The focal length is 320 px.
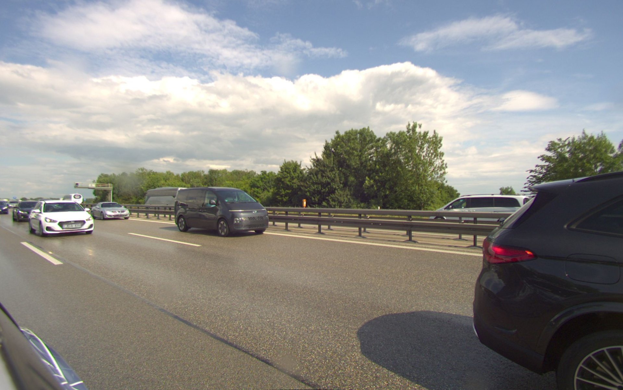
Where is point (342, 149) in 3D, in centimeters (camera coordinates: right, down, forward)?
(539, -662, 4925)

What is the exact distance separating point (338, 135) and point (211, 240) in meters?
37.9

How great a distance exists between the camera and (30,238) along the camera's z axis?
12.8m

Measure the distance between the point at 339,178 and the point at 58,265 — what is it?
37.6 metres

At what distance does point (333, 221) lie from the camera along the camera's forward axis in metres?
12.7

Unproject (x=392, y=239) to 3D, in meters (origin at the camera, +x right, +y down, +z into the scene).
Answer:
(3.19, 1.62, 11.96)

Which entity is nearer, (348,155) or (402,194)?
(402,194)

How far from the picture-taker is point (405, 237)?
12.7 metres

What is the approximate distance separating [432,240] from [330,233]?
171 inches

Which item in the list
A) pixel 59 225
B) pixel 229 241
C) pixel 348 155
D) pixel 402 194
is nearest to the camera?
pixel 229 241

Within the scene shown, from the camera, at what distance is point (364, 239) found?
1167 cm

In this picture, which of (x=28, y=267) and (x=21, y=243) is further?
(x=21, y=243)

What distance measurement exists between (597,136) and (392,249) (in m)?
28.1

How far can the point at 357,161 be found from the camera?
4254cm

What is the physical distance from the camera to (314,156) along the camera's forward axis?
158 feet

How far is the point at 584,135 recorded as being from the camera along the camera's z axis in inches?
1066

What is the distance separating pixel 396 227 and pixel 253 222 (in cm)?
547

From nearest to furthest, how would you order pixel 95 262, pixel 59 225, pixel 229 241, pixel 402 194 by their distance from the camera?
pixel 95 262 < pixel 229 241 < pixel 59 225 < pixel 402 194

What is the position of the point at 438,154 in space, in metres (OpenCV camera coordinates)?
(15.15, -4.39, 37.31)

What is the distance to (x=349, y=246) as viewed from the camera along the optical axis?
9826 mm

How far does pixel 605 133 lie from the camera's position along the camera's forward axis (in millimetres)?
26873

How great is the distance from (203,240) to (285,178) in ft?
128

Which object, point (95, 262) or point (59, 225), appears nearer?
point (95, 262)
